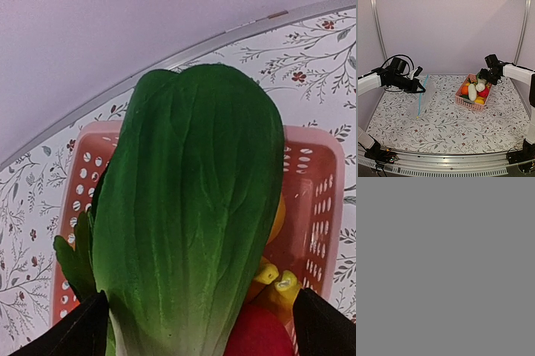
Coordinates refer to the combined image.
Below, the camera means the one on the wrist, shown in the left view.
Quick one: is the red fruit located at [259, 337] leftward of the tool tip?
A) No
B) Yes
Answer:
A) No
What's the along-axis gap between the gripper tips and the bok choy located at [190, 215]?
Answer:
9 millimeters
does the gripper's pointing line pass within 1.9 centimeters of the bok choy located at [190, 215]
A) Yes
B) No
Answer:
B) No
